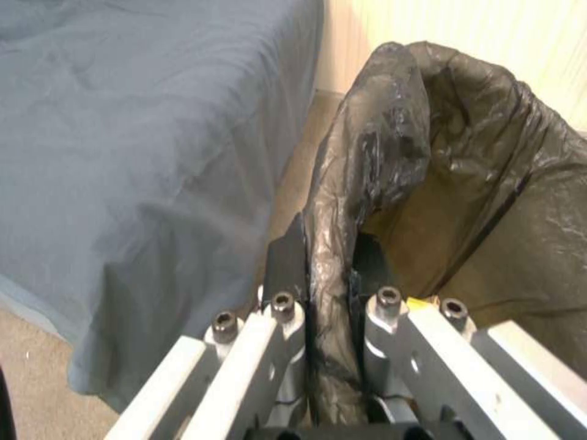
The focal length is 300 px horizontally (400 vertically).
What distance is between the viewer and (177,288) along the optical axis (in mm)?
301

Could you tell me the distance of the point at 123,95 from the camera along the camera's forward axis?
1.148ft

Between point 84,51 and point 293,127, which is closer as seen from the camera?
point 84,51

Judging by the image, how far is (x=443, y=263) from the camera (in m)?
0.217

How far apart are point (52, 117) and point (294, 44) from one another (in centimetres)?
37.9

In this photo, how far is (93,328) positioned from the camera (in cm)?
23.4

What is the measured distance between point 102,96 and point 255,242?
0.754ft

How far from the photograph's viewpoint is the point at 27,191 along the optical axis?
10.28 inches

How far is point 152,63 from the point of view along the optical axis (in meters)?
0.399

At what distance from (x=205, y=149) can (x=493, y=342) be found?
1.003 feet

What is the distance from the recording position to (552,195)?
17.7 cm

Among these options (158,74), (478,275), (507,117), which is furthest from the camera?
(158,74)

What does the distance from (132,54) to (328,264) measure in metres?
0.433

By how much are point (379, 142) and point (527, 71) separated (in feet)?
2.837

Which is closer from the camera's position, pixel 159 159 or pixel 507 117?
pixel 507 117

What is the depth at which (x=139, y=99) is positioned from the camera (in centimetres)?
34.4

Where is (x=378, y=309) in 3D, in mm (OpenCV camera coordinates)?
(27, 20, 94)

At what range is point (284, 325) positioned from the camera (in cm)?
9.6

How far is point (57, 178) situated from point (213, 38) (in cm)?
27.2

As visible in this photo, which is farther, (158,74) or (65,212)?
(158,74)

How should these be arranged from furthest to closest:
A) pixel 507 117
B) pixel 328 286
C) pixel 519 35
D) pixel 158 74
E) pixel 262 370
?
1. pixel 519 35
2. pixel 158 74
3. pixel 507 117
4. pixel 328 286
5. pixel 262 370

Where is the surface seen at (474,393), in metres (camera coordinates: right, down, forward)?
(0.038, 0.026, 0.062)

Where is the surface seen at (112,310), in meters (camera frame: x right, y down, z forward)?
(-0.149, 0.053, 0.246)
